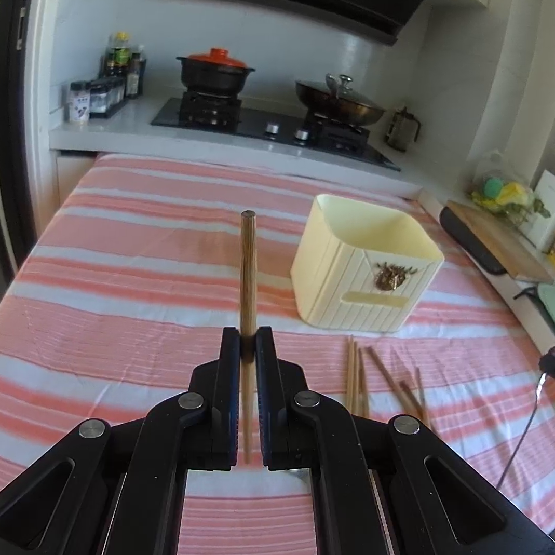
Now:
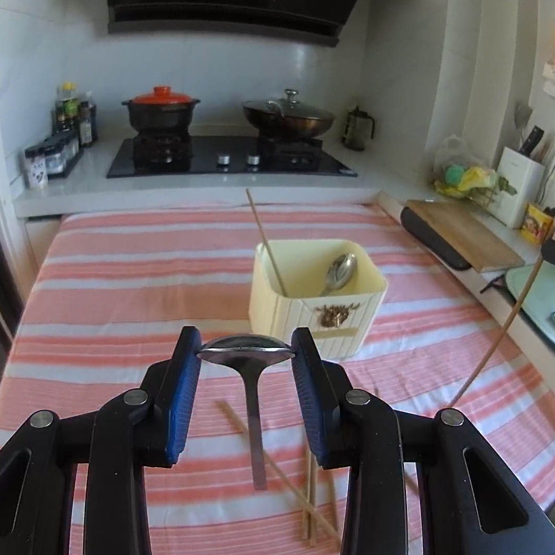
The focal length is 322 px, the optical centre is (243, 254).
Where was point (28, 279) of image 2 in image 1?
[48, 211]
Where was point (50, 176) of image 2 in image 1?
[91, 114]
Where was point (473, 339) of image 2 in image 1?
[504, 342]
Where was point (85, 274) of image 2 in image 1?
[117, 207]
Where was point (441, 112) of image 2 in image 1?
[487, 125]
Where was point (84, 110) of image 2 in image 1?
[135, 61]
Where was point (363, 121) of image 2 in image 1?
[408, 123]
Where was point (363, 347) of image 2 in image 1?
[404, 325]
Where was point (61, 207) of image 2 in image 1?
[99, 145]
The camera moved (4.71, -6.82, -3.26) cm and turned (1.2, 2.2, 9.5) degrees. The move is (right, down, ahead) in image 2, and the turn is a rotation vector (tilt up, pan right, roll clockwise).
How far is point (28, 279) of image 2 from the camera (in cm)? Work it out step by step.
Match in image 1: (48, 211)
Lens distortion: too large to triangulate
Depth: about 75.0 cm
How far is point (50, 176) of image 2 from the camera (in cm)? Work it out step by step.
Match in image 1: (91, 114)
Lens distortion: too large to triangulate
Depth: about 76.7 cm
